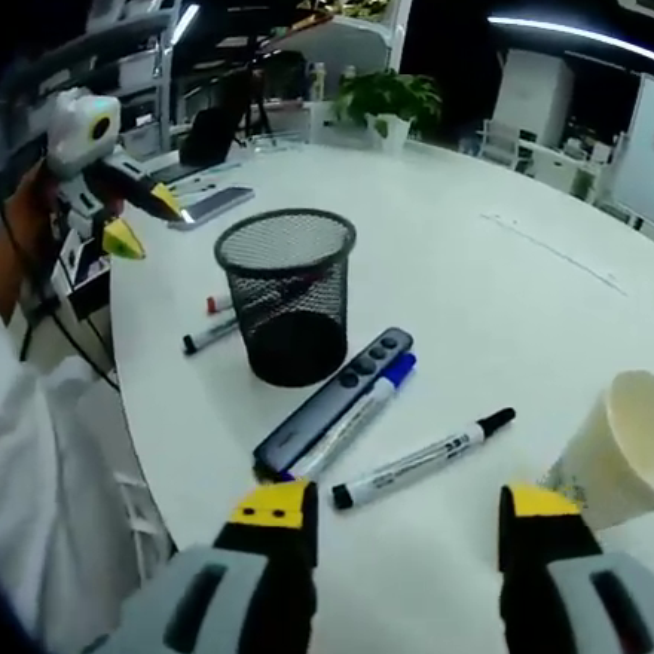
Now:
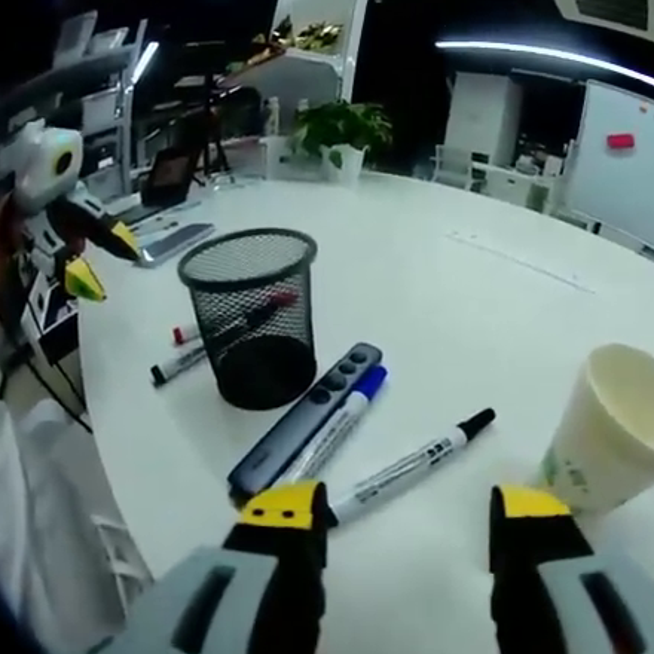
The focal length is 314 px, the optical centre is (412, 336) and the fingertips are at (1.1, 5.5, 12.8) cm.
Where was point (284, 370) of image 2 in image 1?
[315, 349]
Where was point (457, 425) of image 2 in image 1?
[476, 422]
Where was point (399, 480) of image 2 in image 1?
[416, 469]
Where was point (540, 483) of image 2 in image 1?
[549, 486]
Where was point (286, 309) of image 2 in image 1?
[321, 285]
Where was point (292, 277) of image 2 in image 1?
[329, 265]
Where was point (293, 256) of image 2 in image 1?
[331, 244]
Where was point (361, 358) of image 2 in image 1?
[392, 344]
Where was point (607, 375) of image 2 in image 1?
[622, 403]
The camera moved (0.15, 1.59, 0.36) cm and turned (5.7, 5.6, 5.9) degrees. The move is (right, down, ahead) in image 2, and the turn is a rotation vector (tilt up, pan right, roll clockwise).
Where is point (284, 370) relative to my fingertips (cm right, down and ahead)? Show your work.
Match in image 1: (315, 349)
Lens distortion: small
Corrected for the turn = (315, 349) rotated by (-5.7, -5.6, -5.9) degrees = (283, 394)
Parallax in y = 394 − 370 = 24 px
Pixels from centre = 394 − 336 = 58 px
Depth = (focal length × move down − pixels from centre × move ahead) ÷ parallax = (314 × 1.59 − 58 × 0.36) ÷ 24 = (499.26 − 20.88) ÷ 24 = 478.38 ÷ 24 = 19.9 cm
Right of the camera ≈ -8.6 cm
Down from the camera ≈ 2.3 cm
Offset = (right, down, depth) − fingertips = (-8.6, 2.3, 19.9) − (1.1, 5.5, 12.8) = (-9.7, -3.2, 7.1) cm
If I closed now, would that point be between the fingertips? no
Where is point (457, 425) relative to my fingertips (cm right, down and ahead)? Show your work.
Match in image 1: (476, 422)
Lens distortion: small
Corrected for the turn = (476, 422) rotated by (-5.7, -5.6, -5.9) degrees = (456, 449)
Parallax in y = 449 − 425 = 24 px
Pixels from centre = 449 − 336 = 113 px
Depth = (focal length × move down − pixels from centre × move ahead) ÷ parallax = (314 × 1.59 − 113 × 0.36) ÷ 24 = (499.26 − 40.68) ÷ 24 = 458.58 ÷ 24 = 19.1 cm
Right of the camera ≈ 2.8 cm
Down from the camera ≈ 5.6 cm
Offset = (right, down, depth) − fingertips = (2.8, 5.6, 19.1) − (1.1, 5.5, 12.8) = (1.7, 0.1, 6.3) cm
If I closed now, would that point be between the fingertips? no
